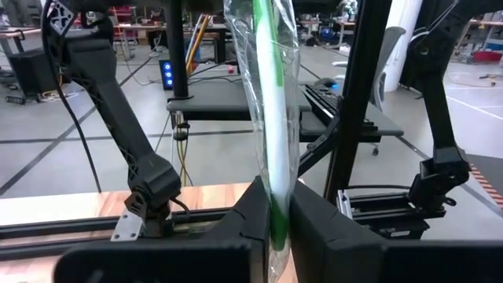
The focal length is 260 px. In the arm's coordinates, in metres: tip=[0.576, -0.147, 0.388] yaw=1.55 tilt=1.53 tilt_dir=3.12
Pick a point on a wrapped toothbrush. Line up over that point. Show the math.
Wrapped toothbrush: at (273, 94)
Going straight down, the gripper lands at: (277, 188)
Gap right in the image ≈ -0.005 m
Gap up in the image ≈ -0.005 m (measured parallel to the ground, though from here the point appears above the landing spot)
Image right, in the arm's axes = (cos(yaw), sin(yaw)) = (cos(1.55), sin(1.55)) = (0.021, 1.000)
Image up, in the arm's axes = (-sin(yaw), cos(yaw)) = (-1.000, 0.021)
Move = gap right * image right + gap up * image up = -0.005 * (0.021, 1.000) + (-0.005) * (-1.000, 0.021) = (0.005, -0.005) m
Target = tip + move = (0.576, -0.147) + (0.005, -0.005) = (0.581, -0.152) m
Distance to move = sqrt(0.005^2 + (-0.005)^2) = 0.007 m
Lined up to begin with (within 0.02 m)? 0.007 < 0.02, so yes
